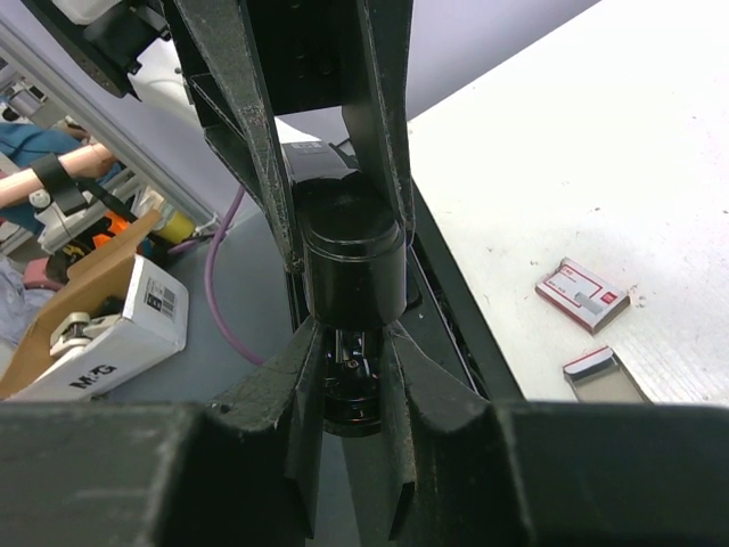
- How far off is the small red-and-white staple box at (583, 294) from whoever took this picture? In mm, please.
- approx. 371 mm
- how much farther is pixel (496, 189) compared to pixel (627, 279)
In mm, please.
- approx. 138 mm
- How far does pixel (463, 280) lie from the point of view of this shot? In mm, please.
- approx. 464 mm
